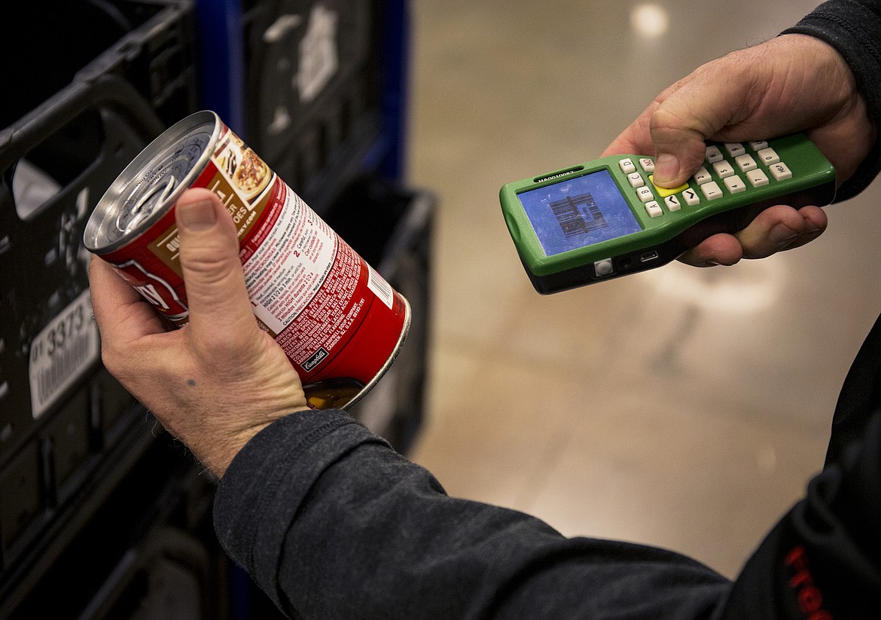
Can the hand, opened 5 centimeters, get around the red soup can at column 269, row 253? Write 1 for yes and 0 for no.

0

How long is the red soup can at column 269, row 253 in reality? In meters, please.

Somewhere around 0.13 meters.

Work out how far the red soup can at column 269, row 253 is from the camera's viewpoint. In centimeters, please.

Looks like 56 centimeters.

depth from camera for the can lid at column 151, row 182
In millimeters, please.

Maybe 590 millimeters.

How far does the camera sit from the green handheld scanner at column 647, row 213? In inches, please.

Somewhere near 25 inches.

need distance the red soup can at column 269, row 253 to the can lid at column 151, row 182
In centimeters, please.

Somewhere around 7 centimeters.

